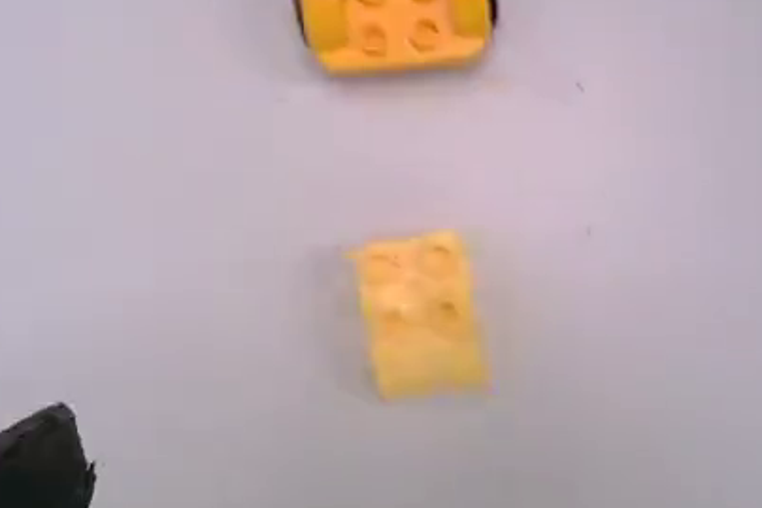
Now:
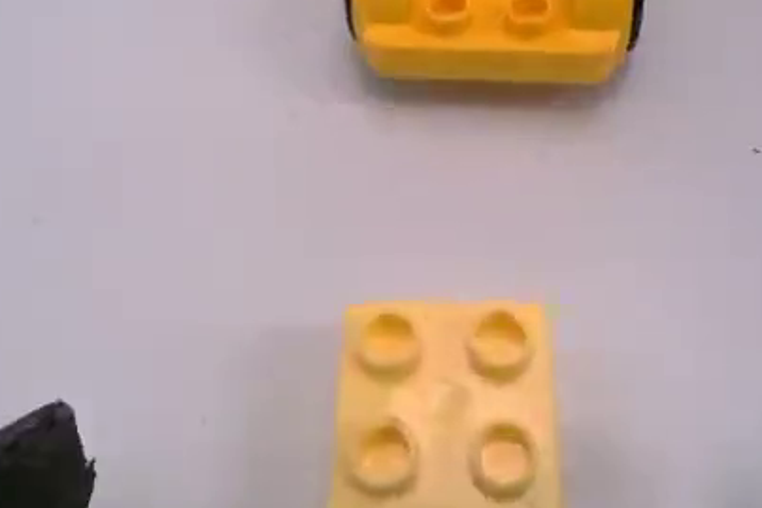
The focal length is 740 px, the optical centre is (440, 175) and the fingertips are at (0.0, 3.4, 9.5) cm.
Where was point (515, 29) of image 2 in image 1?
[419, 46]
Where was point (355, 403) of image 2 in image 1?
[370, 301]
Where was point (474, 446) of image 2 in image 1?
[431, 314]
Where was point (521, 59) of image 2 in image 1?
[425, 62]
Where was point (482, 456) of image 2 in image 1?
[436, 318]
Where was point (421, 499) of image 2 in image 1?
[412, 342]
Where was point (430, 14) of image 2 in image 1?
[363, 44]
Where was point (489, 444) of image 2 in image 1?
[439, 312]
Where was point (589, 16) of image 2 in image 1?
[464, 28]
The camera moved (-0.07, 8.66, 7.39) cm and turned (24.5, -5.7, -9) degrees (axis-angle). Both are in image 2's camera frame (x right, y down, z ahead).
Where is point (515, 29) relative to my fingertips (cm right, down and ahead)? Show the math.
Same point in image 1: (419, 46)
Lens distortion: small
With the camera's turn undone = (419, 46) rotated by (-24.5, 5.7, 9) degrees = (489, 371)
Disparity in y = 371 - 29 = 342 px
Pixels from centre = 371 - 175 = 196 px
Depth = (focal length × move down - pixels from centre × move ahead) / disparity = (740 × 8.66 - 196 × 7.39) / 342 = (6408.4 - 1448.44) / 342 = 4959.96 / 342 = 14.5 cm
Right of the camera = (x - centre x) × depth / focal length = (515 - 440) × 14.5 / 740 = 1.5 cm
Down from the camera = (y - centre y) × depth / focal length = (29 - 175) × 14.5 / 740 = -2.9 cm
From the fingertips = (right, down, depth) - fingertips = (1.5, -2.9, 14.5) - (0.0, 3.4, 9.5) = (1.5, -6.3, 5.0) cm
Between the fingers? no
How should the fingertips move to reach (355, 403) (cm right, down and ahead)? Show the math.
Same point in image 1: (370, 301)
Lens distortion: small
With the camera's turn undone = (370, 301) rotated by (-24.5, 5.7, 9) degrees = (388, 664)
Disparity in y = 664 - 403 = 261 px
Pixels from centre = 664 - 175 = 489 px
Depth = (focal length × move down - pixels from centre × move ahead) / disparity = (740 × 8.66 - 489 × 7.39) / 261 = (6408.4 - 3613.71) / 261 = 2794.69 / 261 = 10.7 cm
Right of the camera = (x - centre x) × depth / focal length = (355 - 440) × 10.7 / 740 = -1.2 cm
Down from the camera = (y - centre y) × depth / focal length = (403 - 175) × 10.7 / 740 = 3.3 cm
From the fingertips = (right, down, depth) - fingertips = (-1.2, 3.3, 10.7) - (0.0, 3.4, 9.5) = (-1.2, -0.1, 1.2) cm
Between the fingers? maybe
